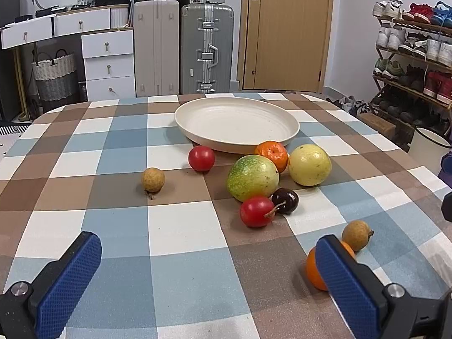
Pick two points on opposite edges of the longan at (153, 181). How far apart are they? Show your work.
True size ≈ 2.6 cm
Edges: (153, 167), (153, 193)
Size in the image = 193 − 167 = 26 px
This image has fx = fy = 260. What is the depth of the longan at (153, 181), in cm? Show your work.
Depth = focal length × true size / size in the image = 260 × 2.6 / 26 = 26.0 cm
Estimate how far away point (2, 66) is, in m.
1.317
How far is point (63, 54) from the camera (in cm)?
177.3
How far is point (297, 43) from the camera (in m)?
2.137
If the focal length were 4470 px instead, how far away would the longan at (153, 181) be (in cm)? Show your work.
Depth = focal length × true size / size in the image = 4470 × 2.6 / 26 = 447.0 cm
